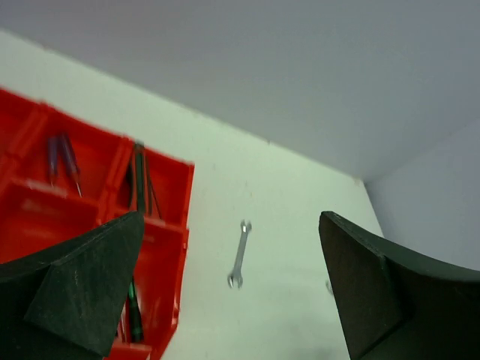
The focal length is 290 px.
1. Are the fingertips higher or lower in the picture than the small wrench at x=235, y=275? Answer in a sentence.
The fingertips are higher in the picture.
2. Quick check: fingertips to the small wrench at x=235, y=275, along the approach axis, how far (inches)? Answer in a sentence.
Looking down the gripper's axis, the fingertips are behind the small wrench at x=235, y=275 by 5.1 in.
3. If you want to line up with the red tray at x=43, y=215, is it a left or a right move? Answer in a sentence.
Relative to the gripper, the red tray at x=43, y=215 is on the left.
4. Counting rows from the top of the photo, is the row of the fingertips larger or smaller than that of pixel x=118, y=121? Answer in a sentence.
The row number is larger for the fingertips.
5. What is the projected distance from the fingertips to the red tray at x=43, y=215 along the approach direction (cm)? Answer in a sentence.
Looking down the gripper's axis, the fingertips are behind the red tray at x=43, y=215 by 13.2 cm.
